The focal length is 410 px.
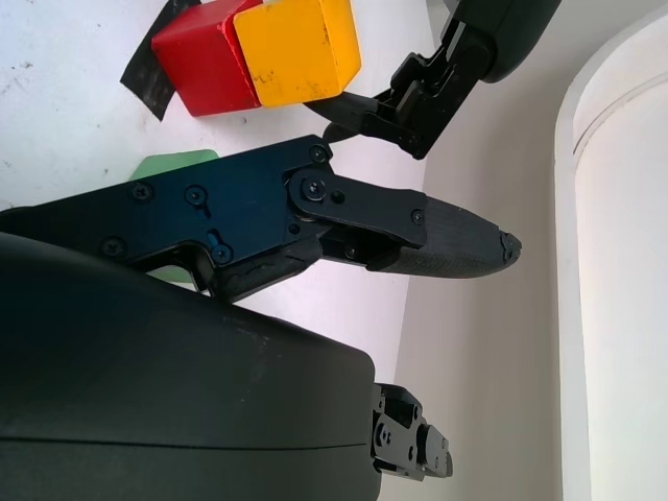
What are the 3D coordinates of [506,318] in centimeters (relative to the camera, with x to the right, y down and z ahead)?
(37.4, 15.3, 93.3)

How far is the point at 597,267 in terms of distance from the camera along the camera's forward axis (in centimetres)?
99.0

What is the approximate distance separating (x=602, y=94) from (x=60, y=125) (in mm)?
1386

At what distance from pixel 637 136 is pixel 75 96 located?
1400mm

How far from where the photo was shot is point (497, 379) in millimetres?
872

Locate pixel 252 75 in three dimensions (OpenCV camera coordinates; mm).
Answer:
(-47, -90, 209)

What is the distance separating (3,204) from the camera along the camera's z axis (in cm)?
15.9

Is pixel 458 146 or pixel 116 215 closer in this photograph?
pixel 116 215

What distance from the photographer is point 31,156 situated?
0.167m

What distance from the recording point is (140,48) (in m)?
0.214

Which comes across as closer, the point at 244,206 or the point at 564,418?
the point at 244,206

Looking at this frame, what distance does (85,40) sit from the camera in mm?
186

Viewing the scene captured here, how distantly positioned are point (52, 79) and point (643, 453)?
1020mm

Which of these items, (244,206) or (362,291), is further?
(362,291)

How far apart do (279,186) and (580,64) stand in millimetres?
1599

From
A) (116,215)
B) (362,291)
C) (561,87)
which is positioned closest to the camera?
(116,215)

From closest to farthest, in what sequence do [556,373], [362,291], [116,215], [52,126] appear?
[116,215]
[52,126]
[362,291]
[556,373]

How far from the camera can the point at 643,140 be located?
1.149 m

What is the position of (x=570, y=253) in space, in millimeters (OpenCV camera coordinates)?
(460, 3, 825)

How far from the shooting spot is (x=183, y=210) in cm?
7.8

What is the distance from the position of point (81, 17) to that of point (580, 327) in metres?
0.815

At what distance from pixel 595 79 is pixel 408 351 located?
2.834 ft

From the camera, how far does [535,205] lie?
1085 millimetres
